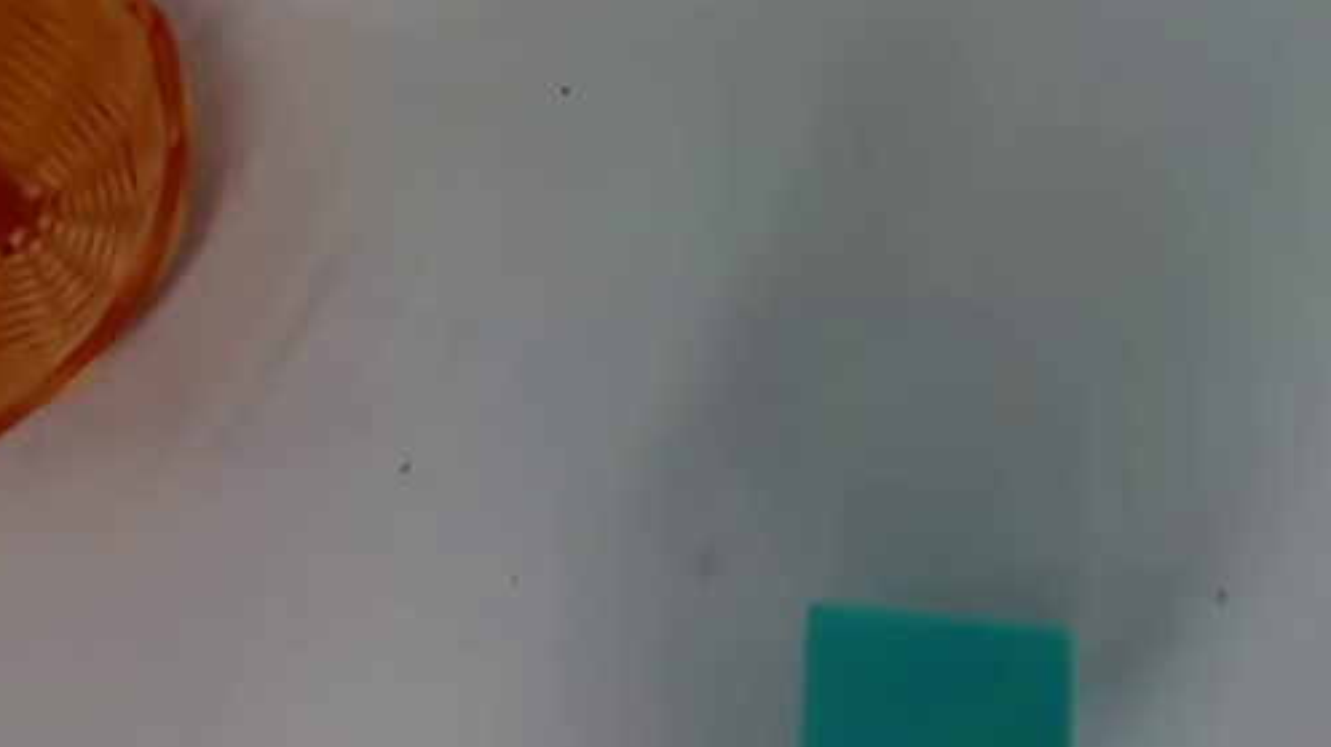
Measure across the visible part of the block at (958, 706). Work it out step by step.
Real span ≈ 4.3 cm
Endpoints: (802, 706), (1072, 706)
Apparent span = 1072 - 802 = 270 px
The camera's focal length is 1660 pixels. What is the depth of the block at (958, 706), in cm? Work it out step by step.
Depth = focal length · real span / apparent span = 1660 · 4.3 / 270 = 26.4 cm
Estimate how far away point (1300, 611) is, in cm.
30.5
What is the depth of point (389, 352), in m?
0.333
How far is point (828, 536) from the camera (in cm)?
31.6
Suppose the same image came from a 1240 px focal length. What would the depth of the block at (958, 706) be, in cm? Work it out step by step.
Depth = focal length · real span / apparent span = 1240 · 4.3 / 270 = 19.7 cm
